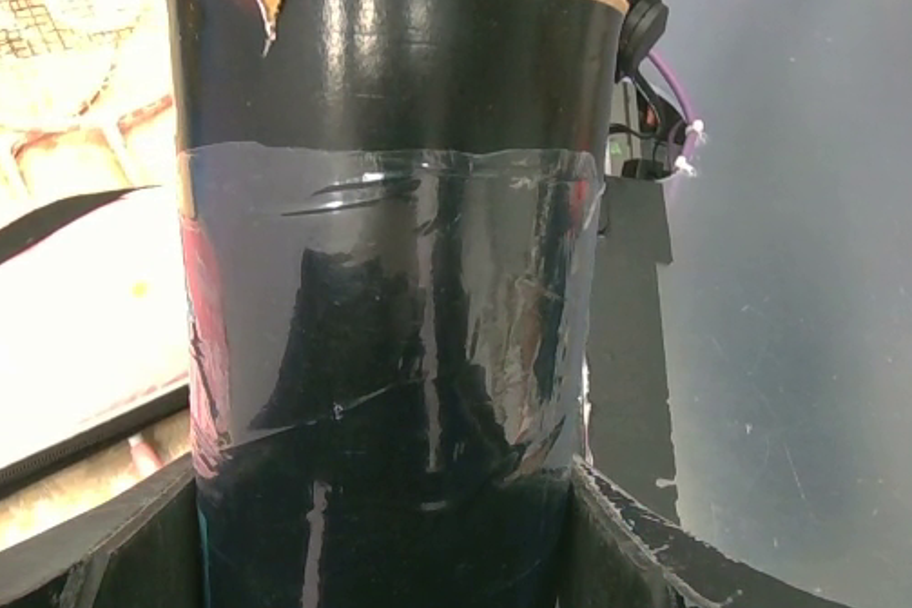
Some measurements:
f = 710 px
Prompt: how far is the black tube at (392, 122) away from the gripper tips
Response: 85 millimeters

